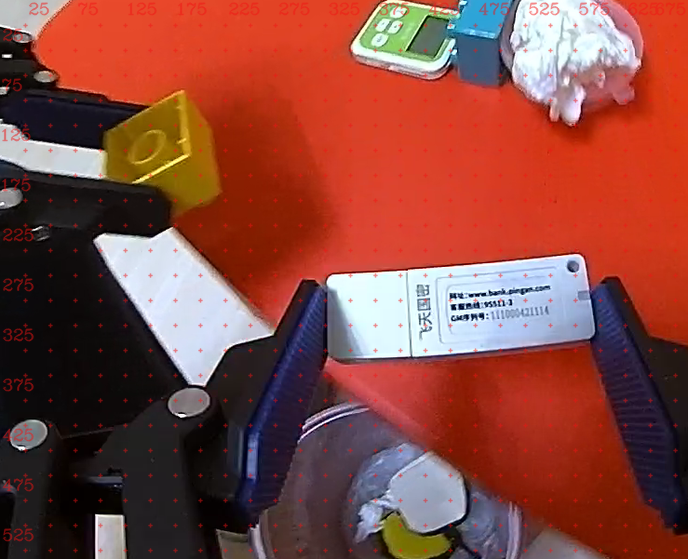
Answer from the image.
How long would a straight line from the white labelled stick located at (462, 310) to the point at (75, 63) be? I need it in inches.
Best guess: 12.0 in.
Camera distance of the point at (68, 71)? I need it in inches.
Estimated at 12.2 in.
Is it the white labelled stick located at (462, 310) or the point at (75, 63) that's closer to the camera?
The nearer one is the white labelled stick located at (462, 310).
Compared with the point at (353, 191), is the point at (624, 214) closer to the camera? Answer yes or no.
Yes
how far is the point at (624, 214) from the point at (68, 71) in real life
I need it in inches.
Looks like 12.5 in.
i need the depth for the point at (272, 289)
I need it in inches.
About 8.6 in from the camera.
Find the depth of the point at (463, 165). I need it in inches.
8.6 in, roughly.
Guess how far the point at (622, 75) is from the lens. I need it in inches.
Maybe 7.1 in.
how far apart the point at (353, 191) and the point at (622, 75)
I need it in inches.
4.5 in or so.
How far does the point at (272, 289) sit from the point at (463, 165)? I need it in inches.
That's roughly 3.5 in.
